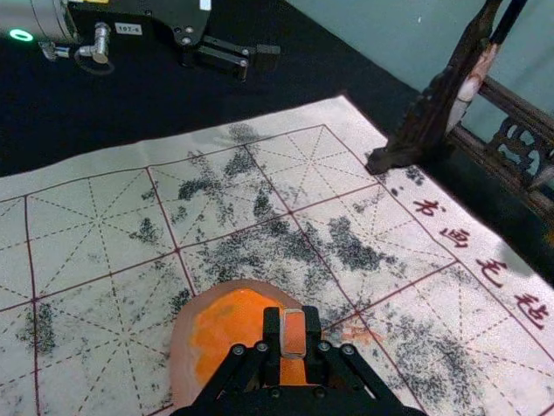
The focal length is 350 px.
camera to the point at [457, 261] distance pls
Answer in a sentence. The depth is 272 mm.
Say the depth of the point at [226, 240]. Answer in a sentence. That's 271 mm.
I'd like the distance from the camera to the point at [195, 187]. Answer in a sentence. That's 307 mm.
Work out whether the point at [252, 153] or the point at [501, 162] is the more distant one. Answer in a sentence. It would be the point at [252, 153].
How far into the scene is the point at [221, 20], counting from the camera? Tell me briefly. 548 mm from the camera.
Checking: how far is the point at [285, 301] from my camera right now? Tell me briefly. 224 mm.
